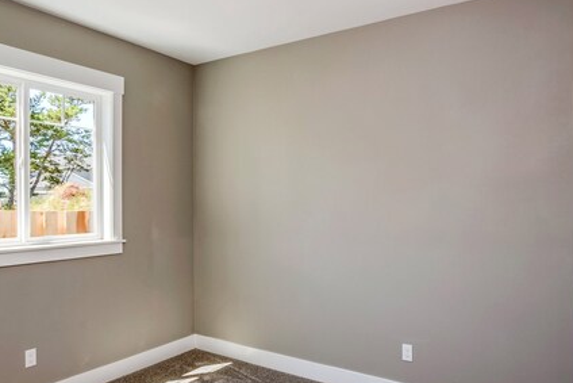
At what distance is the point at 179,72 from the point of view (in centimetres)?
395

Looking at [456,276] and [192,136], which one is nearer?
[456,276]

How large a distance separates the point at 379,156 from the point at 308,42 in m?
1.09

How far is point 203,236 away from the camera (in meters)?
4.00

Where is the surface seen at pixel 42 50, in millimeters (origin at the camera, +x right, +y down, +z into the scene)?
(-1652, -948, 2892)

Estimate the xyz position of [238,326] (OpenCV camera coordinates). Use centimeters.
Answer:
(-43, 121, 375)

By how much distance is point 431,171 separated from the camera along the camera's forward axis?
2.88 meters

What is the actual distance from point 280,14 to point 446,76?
1187 millimetres

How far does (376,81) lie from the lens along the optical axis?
311cm

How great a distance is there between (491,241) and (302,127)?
1.60 m

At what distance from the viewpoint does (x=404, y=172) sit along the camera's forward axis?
298 cm

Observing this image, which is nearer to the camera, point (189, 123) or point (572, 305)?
point (572, 305)

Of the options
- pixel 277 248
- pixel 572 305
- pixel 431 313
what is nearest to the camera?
pixel 572 305

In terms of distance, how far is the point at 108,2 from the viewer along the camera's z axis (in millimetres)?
2762

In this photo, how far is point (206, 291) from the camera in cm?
397

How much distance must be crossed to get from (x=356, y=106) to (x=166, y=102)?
5.60 feet

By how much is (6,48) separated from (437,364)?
3445mm

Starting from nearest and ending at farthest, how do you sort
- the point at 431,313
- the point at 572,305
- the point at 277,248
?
the point at 572,305 → the point at 431,313 → the point at 277,248

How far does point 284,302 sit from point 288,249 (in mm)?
441

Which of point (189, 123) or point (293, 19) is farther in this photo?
point (189, 123)

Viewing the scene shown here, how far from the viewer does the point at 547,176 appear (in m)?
2.52

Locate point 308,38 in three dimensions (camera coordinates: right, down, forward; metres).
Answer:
(0.17, -1.20, 3.42)

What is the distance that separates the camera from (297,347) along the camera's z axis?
342 centimetres
